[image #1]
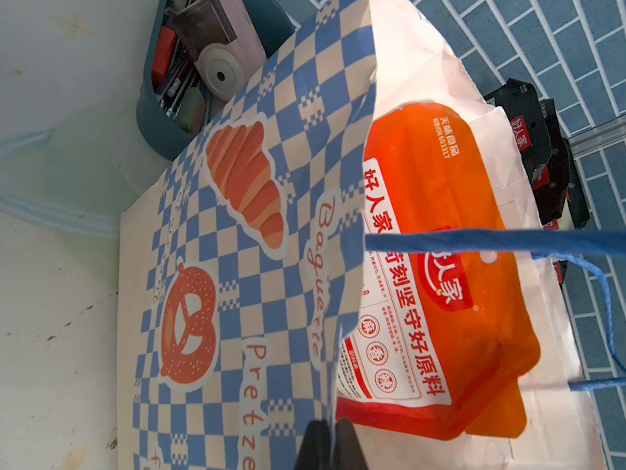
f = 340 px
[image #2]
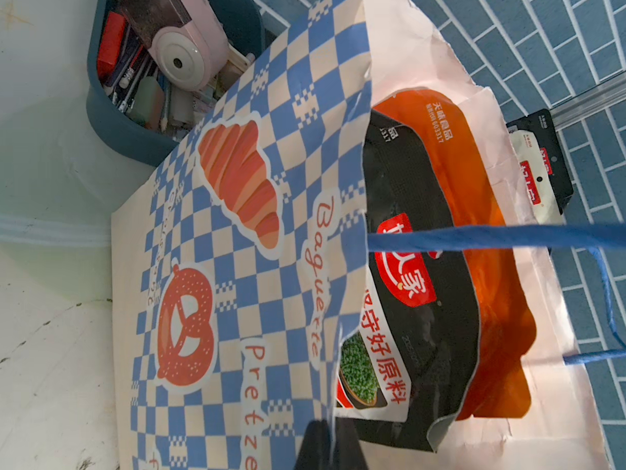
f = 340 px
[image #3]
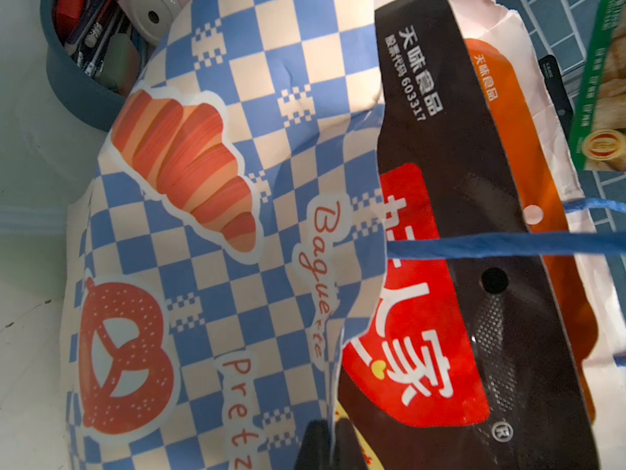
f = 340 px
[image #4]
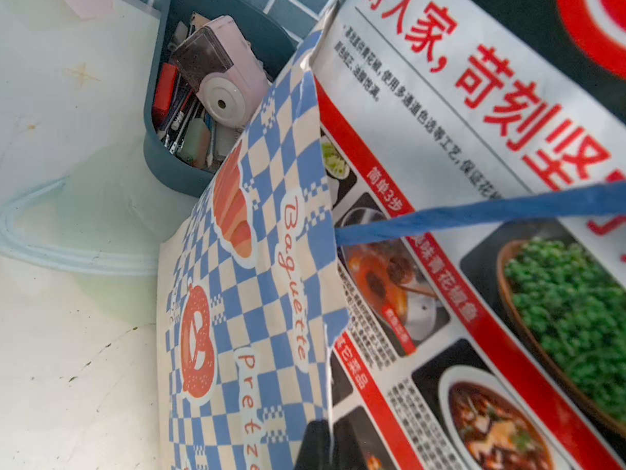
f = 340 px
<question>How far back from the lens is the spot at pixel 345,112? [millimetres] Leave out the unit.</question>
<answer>114</answer>
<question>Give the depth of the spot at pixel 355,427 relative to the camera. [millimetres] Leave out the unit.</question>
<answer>104</answer>
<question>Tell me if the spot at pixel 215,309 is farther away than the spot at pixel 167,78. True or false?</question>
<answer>False.</answer>
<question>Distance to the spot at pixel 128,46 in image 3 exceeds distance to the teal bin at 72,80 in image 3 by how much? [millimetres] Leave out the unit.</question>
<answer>42</answer>
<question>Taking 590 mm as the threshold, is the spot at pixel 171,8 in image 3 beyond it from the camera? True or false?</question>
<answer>False.</answer>
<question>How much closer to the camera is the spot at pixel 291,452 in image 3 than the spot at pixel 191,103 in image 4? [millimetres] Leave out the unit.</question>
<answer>252</answer>
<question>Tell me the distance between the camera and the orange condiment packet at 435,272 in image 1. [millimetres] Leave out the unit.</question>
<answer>201</answer>
